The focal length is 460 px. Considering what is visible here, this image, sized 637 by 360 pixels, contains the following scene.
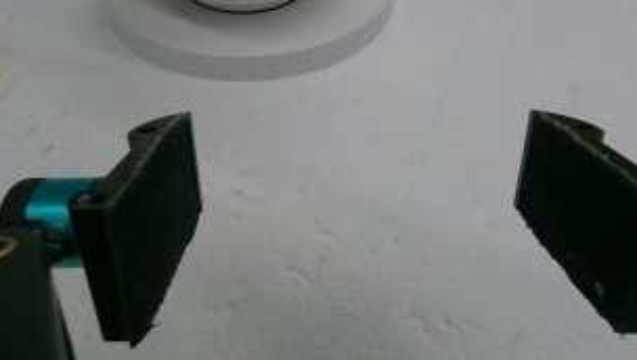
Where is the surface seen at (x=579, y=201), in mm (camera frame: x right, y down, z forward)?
(50, 4, 87)

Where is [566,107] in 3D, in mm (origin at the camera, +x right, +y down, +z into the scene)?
(121, -35, 219)

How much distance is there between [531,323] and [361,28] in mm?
158

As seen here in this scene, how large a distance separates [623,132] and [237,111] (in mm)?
181

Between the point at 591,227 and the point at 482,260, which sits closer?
the point at 591,227

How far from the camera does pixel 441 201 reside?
7.25 inches

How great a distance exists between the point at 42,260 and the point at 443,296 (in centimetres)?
13.0

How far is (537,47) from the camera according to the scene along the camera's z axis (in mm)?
247

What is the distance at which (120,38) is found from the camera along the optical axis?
235 millimetres

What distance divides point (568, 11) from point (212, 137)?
22.4 cm

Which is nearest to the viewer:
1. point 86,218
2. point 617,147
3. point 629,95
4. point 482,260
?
point 86,218

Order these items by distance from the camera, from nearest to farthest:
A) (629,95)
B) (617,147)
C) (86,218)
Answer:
(86,218) < (617,147) < (629,95)

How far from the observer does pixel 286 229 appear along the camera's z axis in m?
0.174

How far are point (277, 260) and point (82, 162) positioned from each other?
0.308 ft

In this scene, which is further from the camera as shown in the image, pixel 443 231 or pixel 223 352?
pixel 443 231

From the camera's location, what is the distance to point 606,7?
10.71 inches

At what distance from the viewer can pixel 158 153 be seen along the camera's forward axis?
0.090 metres

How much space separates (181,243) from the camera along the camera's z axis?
0.099 meters

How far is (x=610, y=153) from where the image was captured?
0.084 m

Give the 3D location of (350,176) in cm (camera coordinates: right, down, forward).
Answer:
(1.3, -0.1, 19.0)

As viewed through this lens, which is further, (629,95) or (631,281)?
(629,95)

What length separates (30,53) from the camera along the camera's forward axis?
8.99 inches

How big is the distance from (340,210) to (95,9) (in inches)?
7.34
